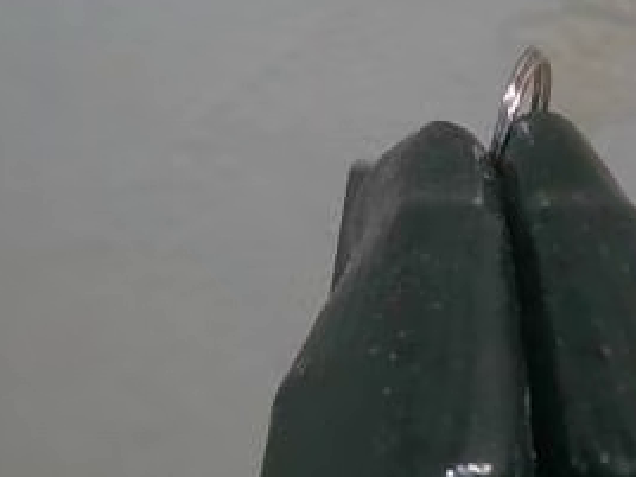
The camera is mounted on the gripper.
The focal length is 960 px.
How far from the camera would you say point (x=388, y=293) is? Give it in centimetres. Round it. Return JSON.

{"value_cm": 7}

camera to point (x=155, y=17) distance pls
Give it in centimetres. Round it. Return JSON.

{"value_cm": 40}

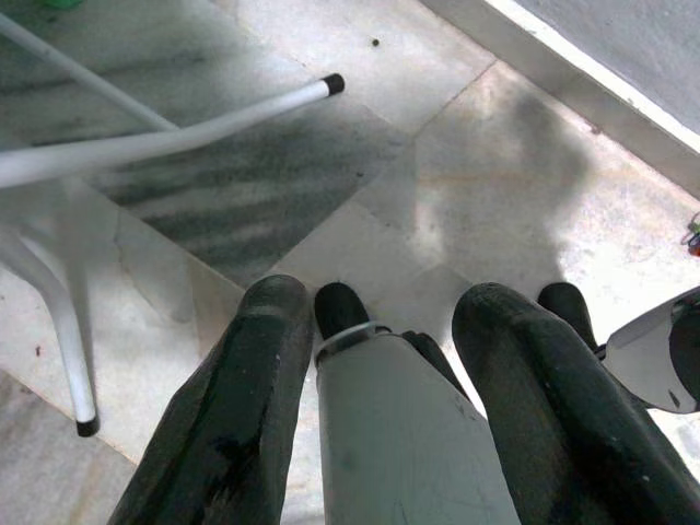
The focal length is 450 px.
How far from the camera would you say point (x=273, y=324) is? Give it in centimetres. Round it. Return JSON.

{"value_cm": 7}

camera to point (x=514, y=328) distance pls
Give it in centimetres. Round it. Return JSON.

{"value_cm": 8}

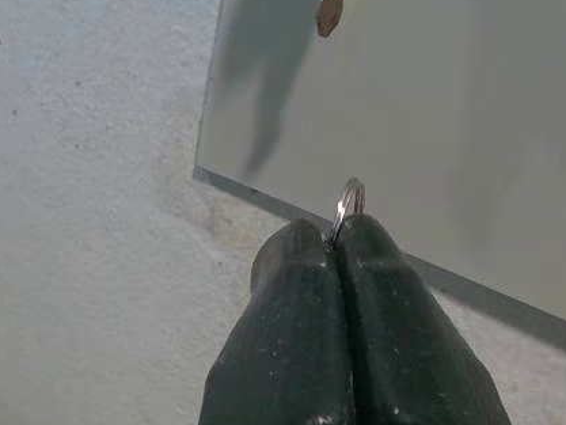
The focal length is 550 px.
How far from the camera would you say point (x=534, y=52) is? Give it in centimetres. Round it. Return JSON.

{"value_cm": 13}

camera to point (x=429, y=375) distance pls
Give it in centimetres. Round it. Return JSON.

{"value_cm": 6}

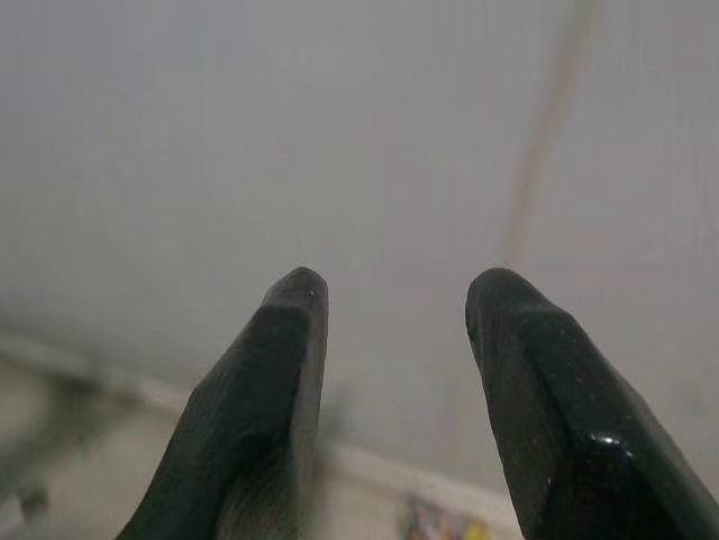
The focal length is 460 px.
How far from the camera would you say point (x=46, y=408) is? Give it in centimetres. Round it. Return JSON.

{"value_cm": 87}

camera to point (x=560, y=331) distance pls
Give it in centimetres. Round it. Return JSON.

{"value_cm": 7}

